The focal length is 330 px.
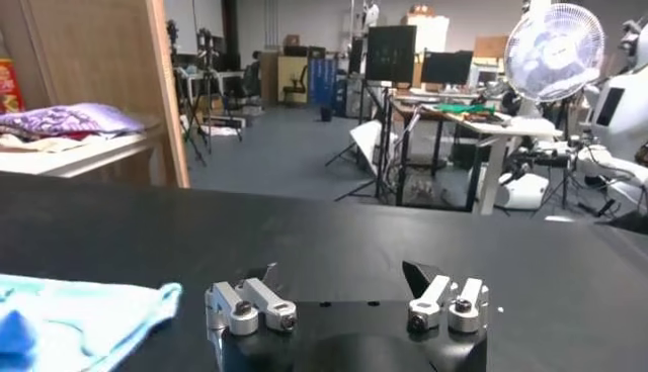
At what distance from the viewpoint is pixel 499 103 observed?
8.777ft

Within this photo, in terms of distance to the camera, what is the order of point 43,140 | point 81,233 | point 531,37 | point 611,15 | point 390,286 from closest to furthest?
point 390,286 < point 81,233 < point 43,140 < point 531,37 < point 611,15

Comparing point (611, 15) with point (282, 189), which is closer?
point (282, 189)

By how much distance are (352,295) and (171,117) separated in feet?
3.016

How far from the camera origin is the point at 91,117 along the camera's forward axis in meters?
0.958

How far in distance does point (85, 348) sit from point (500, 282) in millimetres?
435

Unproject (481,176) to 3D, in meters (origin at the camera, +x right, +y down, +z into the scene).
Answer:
(1.229, -0.120, 2.630)

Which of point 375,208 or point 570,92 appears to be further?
point 570,92

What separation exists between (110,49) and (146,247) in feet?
4.136

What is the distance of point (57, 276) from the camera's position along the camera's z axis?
38.4cm

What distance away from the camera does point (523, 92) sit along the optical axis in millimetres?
1339

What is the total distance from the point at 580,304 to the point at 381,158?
6.297ft

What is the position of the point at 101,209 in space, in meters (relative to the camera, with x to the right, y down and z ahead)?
(-0.372, 0.030, 0.547)

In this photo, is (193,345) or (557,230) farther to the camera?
(557,230)

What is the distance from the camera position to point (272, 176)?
3110mm

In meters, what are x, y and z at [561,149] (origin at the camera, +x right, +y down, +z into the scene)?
(0.914, -0.165, 1.283)

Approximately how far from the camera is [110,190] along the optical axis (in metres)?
0.618

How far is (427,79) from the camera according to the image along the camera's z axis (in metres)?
3.657

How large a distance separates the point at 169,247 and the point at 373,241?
282 millimetres

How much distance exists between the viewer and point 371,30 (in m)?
2.048

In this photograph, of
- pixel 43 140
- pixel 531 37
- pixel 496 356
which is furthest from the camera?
pixel 531 37

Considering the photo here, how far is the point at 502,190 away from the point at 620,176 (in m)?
1.310

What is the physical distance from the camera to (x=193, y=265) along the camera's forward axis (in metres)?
0.414
